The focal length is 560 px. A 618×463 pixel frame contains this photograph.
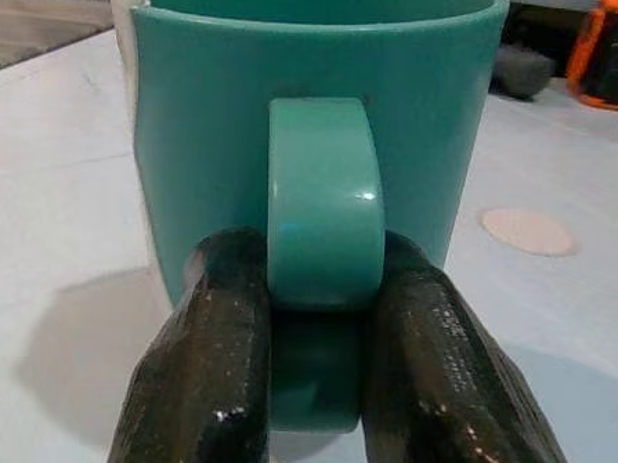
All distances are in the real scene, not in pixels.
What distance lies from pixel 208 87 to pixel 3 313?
13.4 centimetres

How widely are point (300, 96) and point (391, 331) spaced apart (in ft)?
0.14

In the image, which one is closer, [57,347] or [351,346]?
[351,346]

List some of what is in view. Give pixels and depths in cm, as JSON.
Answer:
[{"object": "handle", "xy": [325, 205], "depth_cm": 7.3}]

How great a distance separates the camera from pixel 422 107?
10.1cm

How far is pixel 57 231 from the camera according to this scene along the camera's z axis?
231mm

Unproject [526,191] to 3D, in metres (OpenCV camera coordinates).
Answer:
(0.124, -0.023, 0.336)

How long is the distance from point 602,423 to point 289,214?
15.9 centimetres

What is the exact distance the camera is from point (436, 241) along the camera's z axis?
130 mm

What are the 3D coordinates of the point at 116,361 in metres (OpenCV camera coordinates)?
(-0.061, 0.041, 0.173)

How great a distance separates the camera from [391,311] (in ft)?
0.23

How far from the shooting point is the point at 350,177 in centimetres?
7.6

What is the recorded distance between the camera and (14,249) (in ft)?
0.70

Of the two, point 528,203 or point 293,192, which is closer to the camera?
point 293,192

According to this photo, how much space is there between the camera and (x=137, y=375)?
6.5 centimetres

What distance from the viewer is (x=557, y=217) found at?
310 millimetres

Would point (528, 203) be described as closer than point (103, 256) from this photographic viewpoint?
No

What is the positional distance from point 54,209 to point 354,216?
0.21 m
